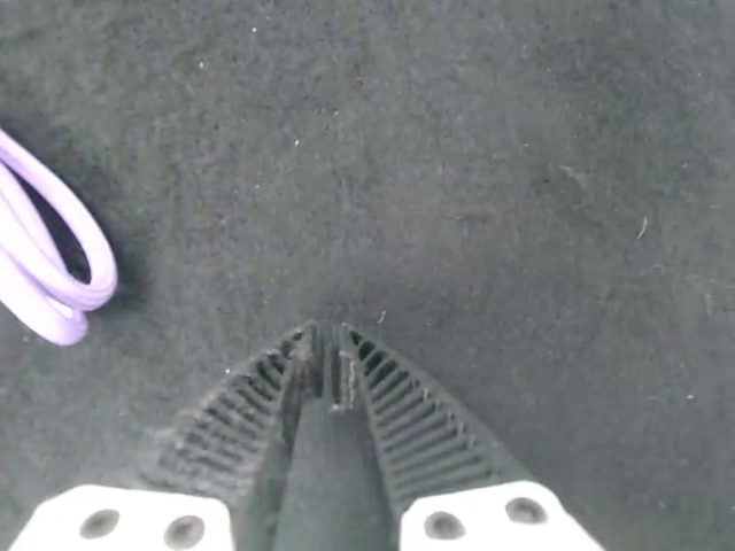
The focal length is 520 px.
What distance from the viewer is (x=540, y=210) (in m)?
0.151

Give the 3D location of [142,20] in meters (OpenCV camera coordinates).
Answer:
(-0.059, -0.068, 0.141)

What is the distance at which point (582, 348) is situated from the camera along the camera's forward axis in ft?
0.501

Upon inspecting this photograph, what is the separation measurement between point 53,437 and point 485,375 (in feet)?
0.392

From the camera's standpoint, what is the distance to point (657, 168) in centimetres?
15.4

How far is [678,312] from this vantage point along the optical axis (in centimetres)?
15.5

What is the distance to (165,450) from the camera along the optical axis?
0.087 metres

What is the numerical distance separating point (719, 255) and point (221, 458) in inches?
5.95

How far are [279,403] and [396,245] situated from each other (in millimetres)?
64

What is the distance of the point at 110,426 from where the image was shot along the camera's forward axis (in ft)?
0.465

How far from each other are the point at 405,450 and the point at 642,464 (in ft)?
0.333

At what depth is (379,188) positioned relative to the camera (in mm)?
147

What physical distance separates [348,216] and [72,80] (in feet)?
0.269

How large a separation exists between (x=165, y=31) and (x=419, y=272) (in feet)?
0.315

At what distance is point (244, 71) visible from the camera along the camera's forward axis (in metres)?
0.144

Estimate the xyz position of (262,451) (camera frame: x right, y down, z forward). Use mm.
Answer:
(-17, 31, 89)

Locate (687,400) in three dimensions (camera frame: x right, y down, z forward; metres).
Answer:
(0.097, 0.038, 0.155)

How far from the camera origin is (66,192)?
0.134 metres
